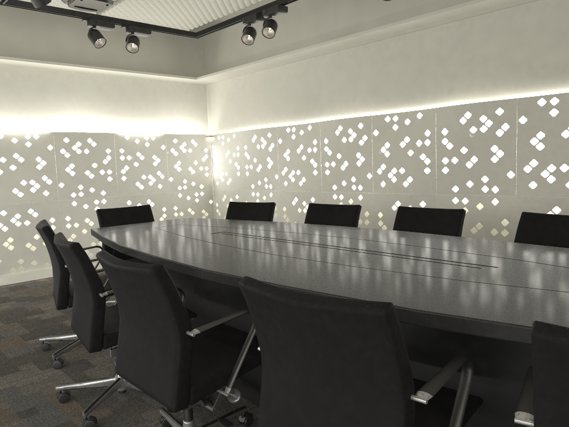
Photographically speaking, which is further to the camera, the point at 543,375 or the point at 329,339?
the point at 329,339

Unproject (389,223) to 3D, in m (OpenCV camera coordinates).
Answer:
(0.88, 0.08, 4.10)

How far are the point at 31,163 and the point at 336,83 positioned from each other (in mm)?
2902

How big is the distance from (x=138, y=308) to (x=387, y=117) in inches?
122

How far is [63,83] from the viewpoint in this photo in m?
4.86

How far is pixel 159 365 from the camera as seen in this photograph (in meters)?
1.51

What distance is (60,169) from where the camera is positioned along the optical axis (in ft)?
15.5

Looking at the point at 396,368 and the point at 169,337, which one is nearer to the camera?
the point at 396,368

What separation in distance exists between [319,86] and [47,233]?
2.92m

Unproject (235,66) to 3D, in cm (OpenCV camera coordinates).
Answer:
(-55, -165, 553)

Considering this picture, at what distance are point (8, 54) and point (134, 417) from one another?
12.7 ft

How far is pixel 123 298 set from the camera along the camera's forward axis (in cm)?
161

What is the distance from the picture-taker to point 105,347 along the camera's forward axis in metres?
1.98

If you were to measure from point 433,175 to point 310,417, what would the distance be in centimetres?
294

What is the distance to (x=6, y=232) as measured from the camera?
4.44 m

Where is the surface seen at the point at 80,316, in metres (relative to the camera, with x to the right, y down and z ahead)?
(-0.86, 0.43, 2.07)

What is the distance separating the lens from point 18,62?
14.5ft

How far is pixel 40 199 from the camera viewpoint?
4617 mm

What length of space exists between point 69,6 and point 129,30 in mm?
554

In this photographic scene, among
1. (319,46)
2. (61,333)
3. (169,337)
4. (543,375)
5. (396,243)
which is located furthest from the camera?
(319,46)

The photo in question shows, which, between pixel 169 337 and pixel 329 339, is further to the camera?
pixel 169 337

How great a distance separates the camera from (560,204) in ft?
10.2

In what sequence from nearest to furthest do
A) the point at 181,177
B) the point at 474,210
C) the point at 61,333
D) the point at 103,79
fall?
the point at 61,333, the point at 474,210, the point at 103,79, the point at 181,177
